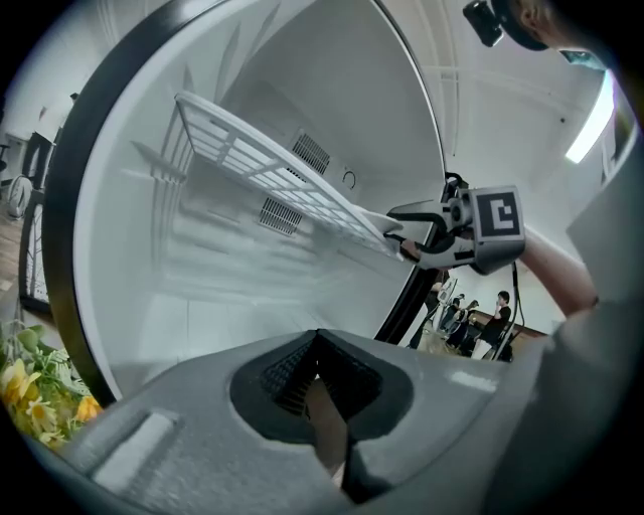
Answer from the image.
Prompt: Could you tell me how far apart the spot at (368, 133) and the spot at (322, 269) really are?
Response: 328 millimetres.

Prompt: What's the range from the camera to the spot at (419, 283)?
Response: 271 millimetres.

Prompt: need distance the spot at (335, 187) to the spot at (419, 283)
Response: 283 millimetres.

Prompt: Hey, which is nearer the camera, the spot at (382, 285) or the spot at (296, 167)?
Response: The spot at (296, 167).

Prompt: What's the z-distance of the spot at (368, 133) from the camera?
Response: 229 millimetres.

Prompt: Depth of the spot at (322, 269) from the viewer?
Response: 406 millimetres.

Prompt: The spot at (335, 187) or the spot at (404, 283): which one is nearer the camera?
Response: The spot at (404, 283).

